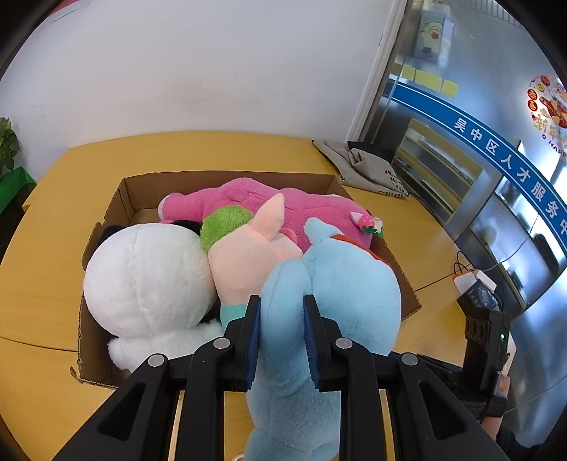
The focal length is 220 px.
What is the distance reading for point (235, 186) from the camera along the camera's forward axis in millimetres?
297

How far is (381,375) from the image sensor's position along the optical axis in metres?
0.061

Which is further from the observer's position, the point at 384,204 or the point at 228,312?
the point at 384,204

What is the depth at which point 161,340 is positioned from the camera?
0.551 ft

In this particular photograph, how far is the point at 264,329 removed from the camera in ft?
0.345

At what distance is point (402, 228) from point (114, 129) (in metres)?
1.093

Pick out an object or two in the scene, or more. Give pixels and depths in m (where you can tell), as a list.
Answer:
- white plush [145, 280]: 0.162 m
- pink plush [279, 202]: 0.211 m
- open cardboard box [226, 179]
- peach plush [248, 255]: 0.201 m
- grey folded cloth bag [365, 167]: 0.672 m
- light blue plush toy [351, 284]: 0.117 m

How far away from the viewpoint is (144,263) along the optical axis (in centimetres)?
16.7

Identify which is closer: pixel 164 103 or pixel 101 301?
pixel 101 301

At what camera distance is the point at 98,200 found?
370mm

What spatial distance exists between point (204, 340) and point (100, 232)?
0.208 metres

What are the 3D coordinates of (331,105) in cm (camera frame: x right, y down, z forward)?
(23.2, -62.8, 82.5)

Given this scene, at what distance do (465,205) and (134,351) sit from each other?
98.0cm

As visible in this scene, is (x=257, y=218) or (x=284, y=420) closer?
(x=284, y=420)

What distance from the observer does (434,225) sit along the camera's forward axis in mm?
669

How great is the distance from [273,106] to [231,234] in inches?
30.96

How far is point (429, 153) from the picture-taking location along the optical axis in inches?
27.68

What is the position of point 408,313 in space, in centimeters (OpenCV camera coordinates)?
(20.5, 11.0, 29.3)
